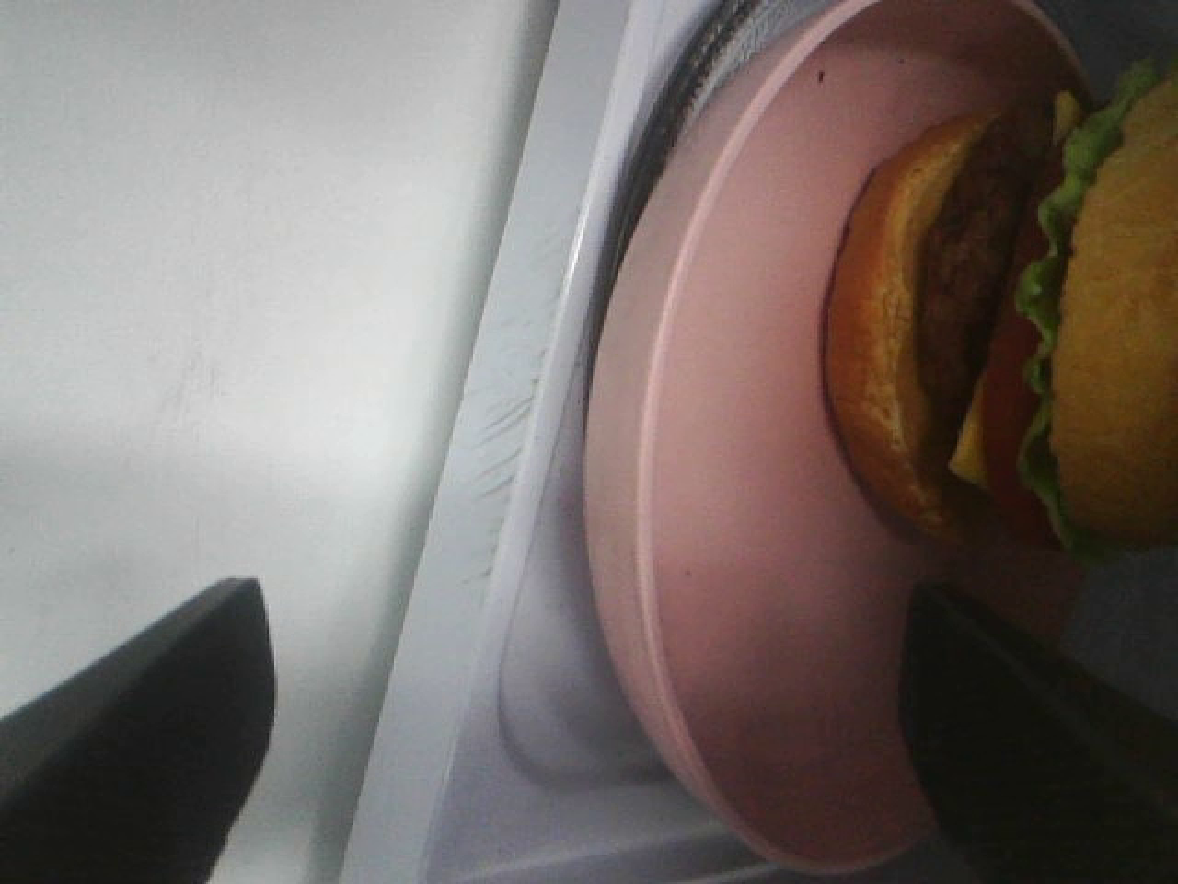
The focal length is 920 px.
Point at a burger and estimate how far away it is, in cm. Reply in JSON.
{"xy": [1000, 358], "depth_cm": 19.0}
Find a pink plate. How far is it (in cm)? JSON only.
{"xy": [755, 581], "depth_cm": 22.8}
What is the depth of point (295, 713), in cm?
21.2
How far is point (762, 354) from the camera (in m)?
0.218
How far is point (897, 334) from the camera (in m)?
0.206
